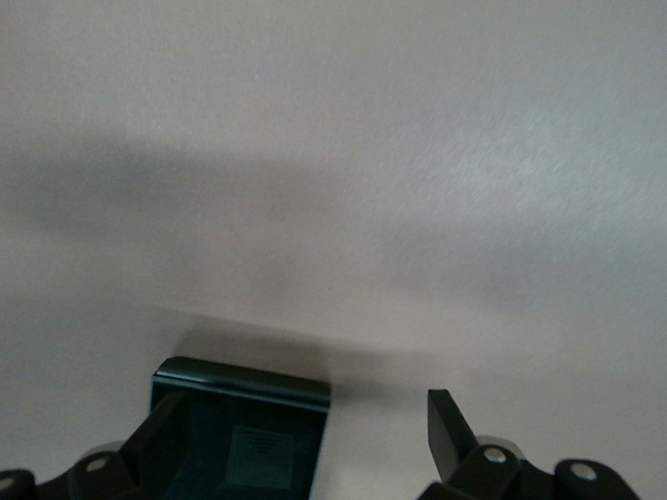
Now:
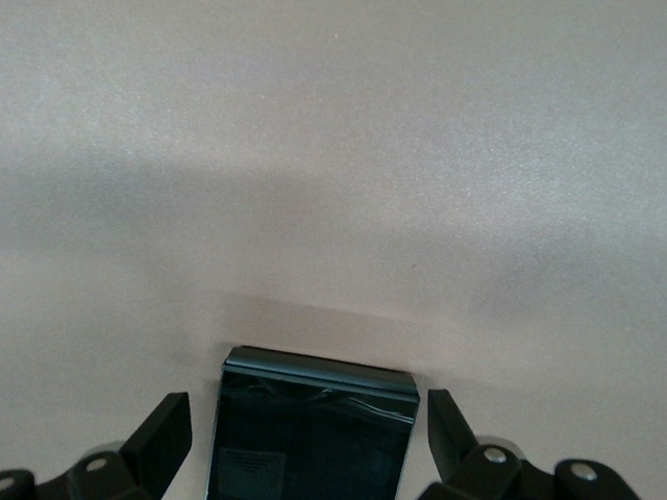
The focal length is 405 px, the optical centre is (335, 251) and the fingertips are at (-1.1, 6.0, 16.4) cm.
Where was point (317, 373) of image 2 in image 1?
[241, 383]
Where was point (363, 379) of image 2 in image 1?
[281, 389]
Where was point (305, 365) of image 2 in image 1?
[233, 375]
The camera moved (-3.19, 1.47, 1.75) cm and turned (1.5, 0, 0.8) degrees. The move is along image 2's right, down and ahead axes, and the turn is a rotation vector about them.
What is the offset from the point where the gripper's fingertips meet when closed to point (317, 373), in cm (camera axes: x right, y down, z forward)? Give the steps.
In image 1: (241, 383)
Lens distortion: small
With the camera's turn undone = (241, 383) rotated by (-1.5, 0, -0.8) degrees = (242, 396)
Shift in x = 242 − 317 = -75 px
Pixels from centre = 242 − 335 = -93 px
Depth = (focal length × move right − pixels from centre × move ahead) ÷ shift = (405 × (-3.19) − (-93) × 1.75) ÷ (-75) = (-1291.95 − (-162.75)) ÷ (-75) = -1129.2 ÷ (-75) = 15.1 cm
Right of the camera = (x − centre x) × depth ÷ focal length = (317 − 335) × 15.1 ÷ 405 = -0.7 cm
Down from the camera = (y − centre y) × depth ÷ focal length = (373 − 251) × 15.1 ÷ 405 = 4.5 cm
Offset = (right, down, depth) − fingertips = (-0.7, 4.5, 15.1) − (-1.1, 6.0, 16.4) = (0.4, -1.5, -1.3) cm
Between the fingers? maybe
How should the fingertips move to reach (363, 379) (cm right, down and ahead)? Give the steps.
In image 1: (281, 389)
Lens distortion: small
With the camera's turn undone = (281, 389) rotated by (-1.5, 0, -0.8) degrees = (283, 402)
Shift in x = 283 − 363 = -80 px
Pixels from centre = 283 − 335 = -52 px
Depth = (focal length × move right − pixels from centre × move ahead) ÷ shift = (405 × (-3.19) − (-52) × 1.75) ÷ (-80) = (-1291.95 − (-91)) ÷ (-80) = -1200.95 ÷ (-80) = 15.0 cm
Right of the camera = (x − centre x) × depth ÷ focal length = (363 − 335) × 15.0 ÷ 405 = 1.0 cm
Down from the camera = (y − centre y) × depth ÷ focal length = (379 − 251) × 15.0 ÷ 405 = 4.7 cm
Offset = (right, down, depth) − fingertips = (1.0, 4.7, 15.0) − (-1.1, 6.0, 16.4) = (2.1, -1.3, -1.4) cm
Between the fingers? maybe
